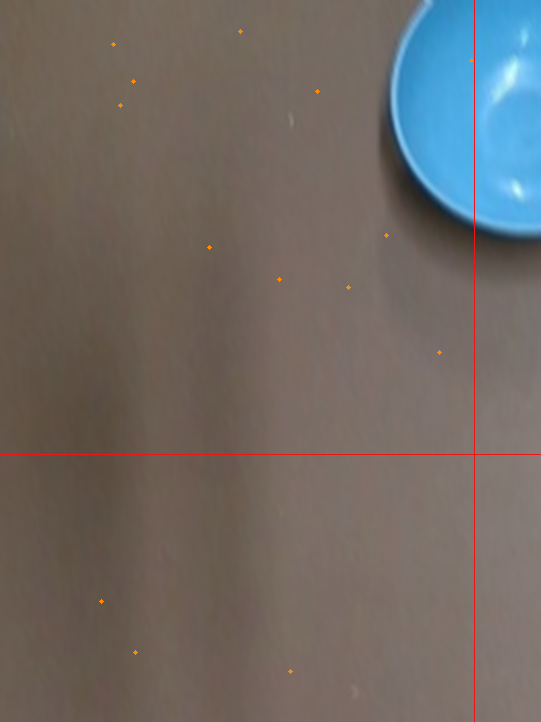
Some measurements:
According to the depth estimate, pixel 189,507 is 0.565 meters from the camera.
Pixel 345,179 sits 0.576 meters from the camera.
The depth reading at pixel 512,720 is 0.517 meters.
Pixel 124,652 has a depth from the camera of 0.560 meters.
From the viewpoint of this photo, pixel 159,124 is 0.599 meters away.
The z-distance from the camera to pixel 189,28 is 0.604 meters.
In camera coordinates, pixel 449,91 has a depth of 0.559 meters.
